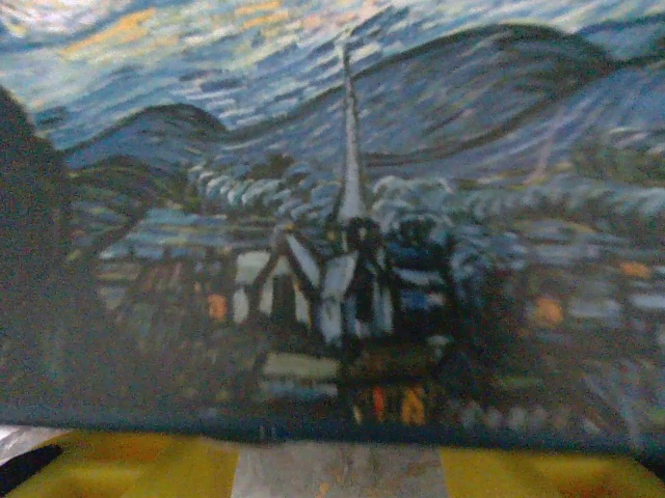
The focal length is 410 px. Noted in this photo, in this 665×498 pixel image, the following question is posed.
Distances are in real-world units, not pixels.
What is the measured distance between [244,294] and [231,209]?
0.033ft

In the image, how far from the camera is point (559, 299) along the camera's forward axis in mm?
43

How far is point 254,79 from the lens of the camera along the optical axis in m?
0.05

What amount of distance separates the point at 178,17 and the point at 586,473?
85 mm

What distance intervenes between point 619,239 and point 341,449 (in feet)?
0.31

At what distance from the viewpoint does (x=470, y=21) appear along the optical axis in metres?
0.05

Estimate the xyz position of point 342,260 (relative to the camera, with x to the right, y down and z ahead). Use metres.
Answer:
(0.001, 0.001, 0.046)

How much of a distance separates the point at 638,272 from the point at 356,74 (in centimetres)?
3.8

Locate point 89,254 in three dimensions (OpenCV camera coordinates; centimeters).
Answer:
(-2.9, 0.1, 4.9)

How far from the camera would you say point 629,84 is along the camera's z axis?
0.148ft

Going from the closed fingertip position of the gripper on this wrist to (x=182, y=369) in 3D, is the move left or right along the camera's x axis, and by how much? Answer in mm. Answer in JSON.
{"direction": "left", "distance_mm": 18}

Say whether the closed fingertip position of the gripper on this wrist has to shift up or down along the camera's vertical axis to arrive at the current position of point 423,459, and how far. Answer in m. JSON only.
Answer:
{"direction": "down", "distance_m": 0.022}

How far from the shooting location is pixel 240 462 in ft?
0.38

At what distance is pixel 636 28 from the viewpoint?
1.81 inches

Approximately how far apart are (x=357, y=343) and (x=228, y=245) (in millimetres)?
19

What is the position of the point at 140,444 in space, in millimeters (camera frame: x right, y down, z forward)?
(-34, 34, 71)

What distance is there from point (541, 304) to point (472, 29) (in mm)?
33

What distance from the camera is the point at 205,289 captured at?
0.05 meters

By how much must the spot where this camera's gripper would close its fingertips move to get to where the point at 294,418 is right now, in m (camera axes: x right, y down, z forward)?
(-0.005, -0.017, -0.049)

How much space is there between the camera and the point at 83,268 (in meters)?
0.05

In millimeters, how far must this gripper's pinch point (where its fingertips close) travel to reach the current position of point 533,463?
45

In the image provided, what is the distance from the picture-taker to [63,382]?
0.05 meters
